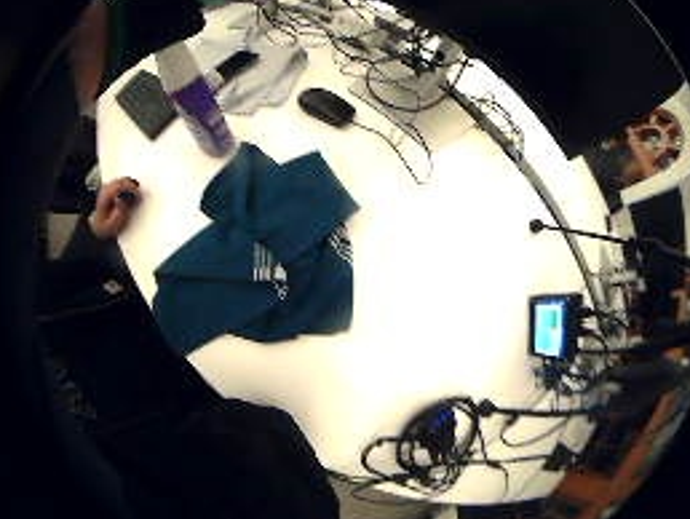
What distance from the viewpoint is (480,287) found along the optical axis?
30.7cm

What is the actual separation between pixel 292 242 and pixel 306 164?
116 mm

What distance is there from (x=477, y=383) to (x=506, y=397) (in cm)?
10.3

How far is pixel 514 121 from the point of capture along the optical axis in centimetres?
36.2

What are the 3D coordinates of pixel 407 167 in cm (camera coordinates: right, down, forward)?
(10.4, -15.4, 30.7)

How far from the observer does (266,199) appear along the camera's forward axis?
26.3 cm

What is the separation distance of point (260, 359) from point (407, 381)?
0.707 ft

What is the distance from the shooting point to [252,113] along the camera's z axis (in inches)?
11.64

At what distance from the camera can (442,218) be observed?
0.316m

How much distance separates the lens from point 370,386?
263 mm

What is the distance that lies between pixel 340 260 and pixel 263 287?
105mm

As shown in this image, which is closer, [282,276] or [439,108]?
[282,276]

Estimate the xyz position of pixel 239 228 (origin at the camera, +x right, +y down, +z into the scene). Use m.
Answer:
(-0.138, -0.039, 0.245)

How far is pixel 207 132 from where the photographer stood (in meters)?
0.200

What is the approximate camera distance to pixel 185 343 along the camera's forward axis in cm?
23.3

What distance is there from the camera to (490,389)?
10.80 inches

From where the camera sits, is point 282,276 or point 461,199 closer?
point 282,276

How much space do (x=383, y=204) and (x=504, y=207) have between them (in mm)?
280

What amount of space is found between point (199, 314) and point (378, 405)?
0.285m

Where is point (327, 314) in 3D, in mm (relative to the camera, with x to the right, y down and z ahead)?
(-23, 71, 256)

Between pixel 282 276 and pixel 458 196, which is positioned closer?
pixel 282 276
